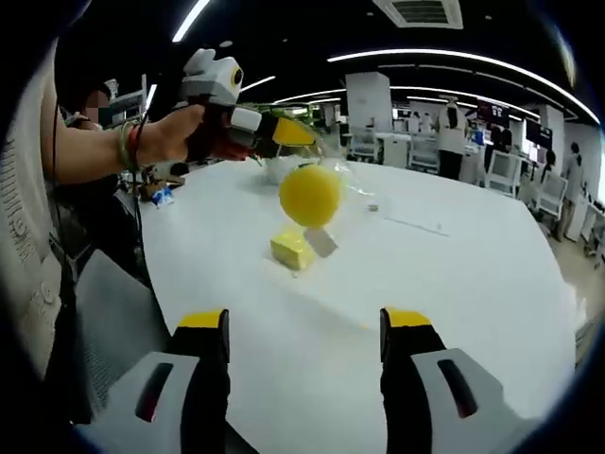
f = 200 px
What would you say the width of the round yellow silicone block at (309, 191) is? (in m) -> 0.073 meters
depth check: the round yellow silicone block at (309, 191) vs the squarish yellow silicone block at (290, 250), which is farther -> The squarish yellow silicone block
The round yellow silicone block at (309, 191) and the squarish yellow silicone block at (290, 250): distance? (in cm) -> 18.2 centimeters
